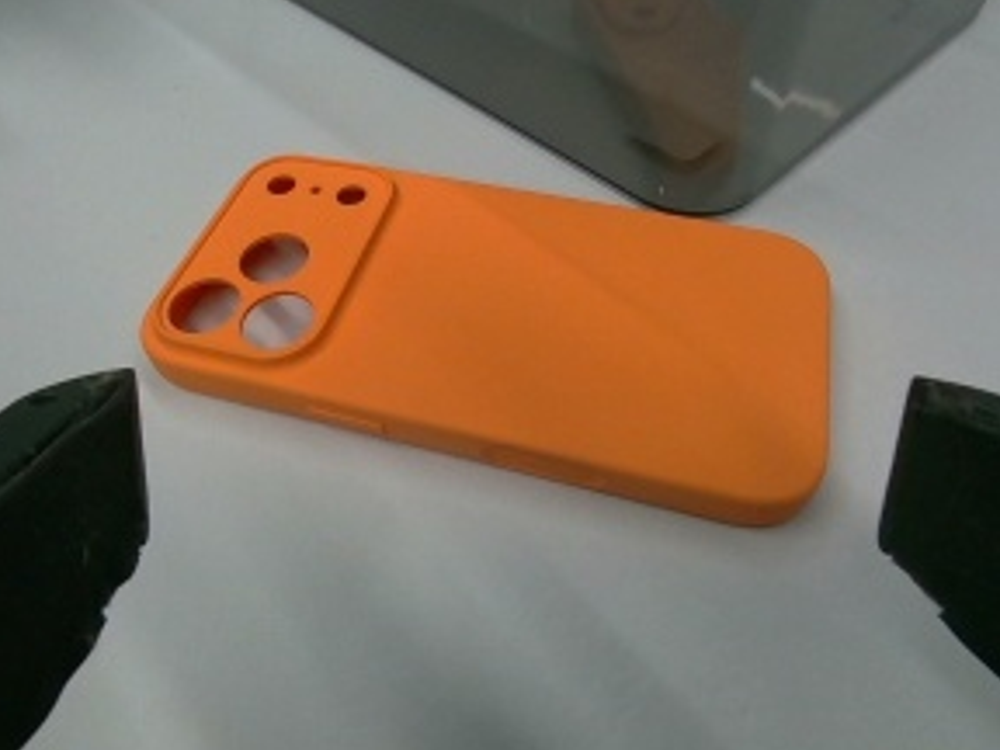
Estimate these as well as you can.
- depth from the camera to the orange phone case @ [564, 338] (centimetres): 16.5
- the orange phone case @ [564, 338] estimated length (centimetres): 14.7
